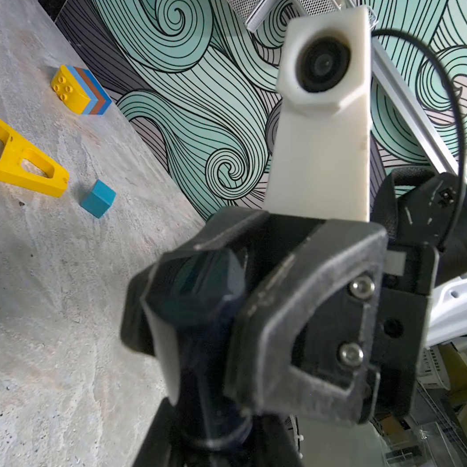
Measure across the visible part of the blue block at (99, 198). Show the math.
Actual size ≈ 4.0 cm
Edges: (89, 212), (108, 187)
Apparent size = √((108 - 89)² + (212 - 187)²) = 31 px
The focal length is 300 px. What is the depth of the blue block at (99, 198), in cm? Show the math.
Depth = focal length × actual size / apparent size = 300 × 4.0 / 31 = 38.7 cm
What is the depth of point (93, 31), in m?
0.64
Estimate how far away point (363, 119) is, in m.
0.13
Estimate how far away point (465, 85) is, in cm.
49.7
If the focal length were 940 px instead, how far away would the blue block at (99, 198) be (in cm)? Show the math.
Depth = focal length × actual size / apparent size = 940 × 4.0 / 31 = 121.3 cm
